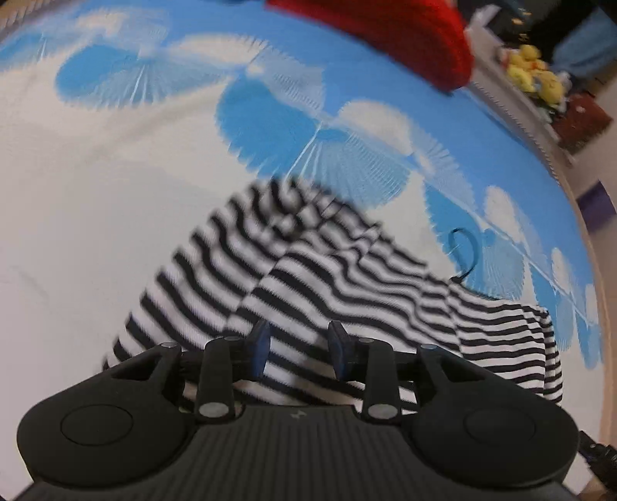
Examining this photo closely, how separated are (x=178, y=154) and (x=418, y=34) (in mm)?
642

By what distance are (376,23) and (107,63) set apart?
0.597m

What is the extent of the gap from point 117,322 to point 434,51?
2.638 feet

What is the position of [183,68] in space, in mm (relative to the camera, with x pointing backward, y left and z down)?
(-308, 163, -262)

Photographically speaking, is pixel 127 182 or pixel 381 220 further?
pixel 381 220

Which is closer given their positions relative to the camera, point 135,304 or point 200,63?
point 135,304

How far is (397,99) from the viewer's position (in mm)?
472

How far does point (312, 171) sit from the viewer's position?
0.302 m

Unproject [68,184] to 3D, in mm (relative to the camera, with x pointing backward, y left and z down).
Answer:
(-194, 215, -68)

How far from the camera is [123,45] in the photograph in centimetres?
29.2

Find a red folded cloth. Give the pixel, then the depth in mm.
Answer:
(417, 42), 515 mm

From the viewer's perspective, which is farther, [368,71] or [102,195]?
[368,71]

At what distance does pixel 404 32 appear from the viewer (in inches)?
19.76

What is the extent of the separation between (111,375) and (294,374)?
104 millimetres

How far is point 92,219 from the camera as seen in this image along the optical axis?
19.4cm

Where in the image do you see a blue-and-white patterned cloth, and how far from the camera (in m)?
(115, 173), 0.217 m

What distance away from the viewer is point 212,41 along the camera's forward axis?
360 millimetres

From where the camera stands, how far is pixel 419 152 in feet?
1.345

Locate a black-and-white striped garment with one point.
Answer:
(316, 278)

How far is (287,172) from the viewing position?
28.9cm
